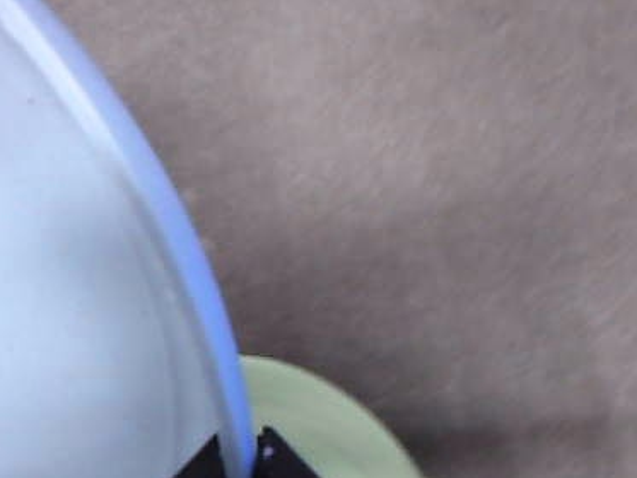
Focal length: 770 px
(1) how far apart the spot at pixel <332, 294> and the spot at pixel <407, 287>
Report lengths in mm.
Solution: 34 mm
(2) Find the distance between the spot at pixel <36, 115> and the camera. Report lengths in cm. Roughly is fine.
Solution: 12 cm
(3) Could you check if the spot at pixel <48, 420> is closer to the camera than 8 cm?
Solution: No
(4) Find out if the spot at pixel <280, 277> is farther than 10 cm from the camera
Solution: Yes
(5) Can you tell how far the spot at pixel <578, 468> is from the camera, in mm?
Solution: 272 mm
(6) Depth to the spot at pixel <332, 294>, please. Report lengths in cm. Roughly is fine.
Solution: 32 cm
